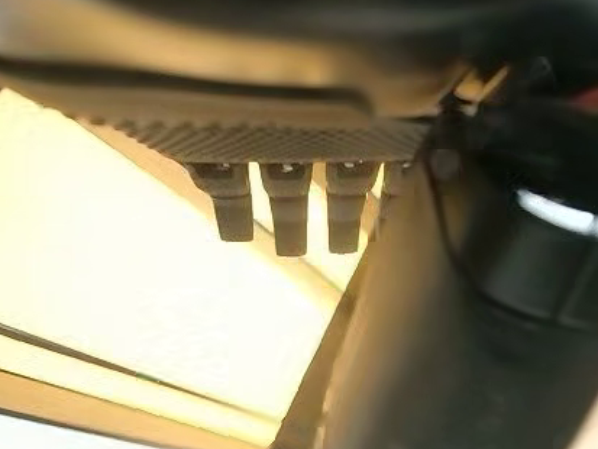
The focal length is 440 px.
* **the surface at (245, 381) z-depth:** 66.2 cm
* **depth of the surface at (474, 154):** 5.3 cm
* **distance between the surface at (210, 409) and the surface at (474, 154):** 66.1 cm
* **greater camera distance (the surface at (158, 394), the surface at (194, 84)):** the surface at (158, 394)
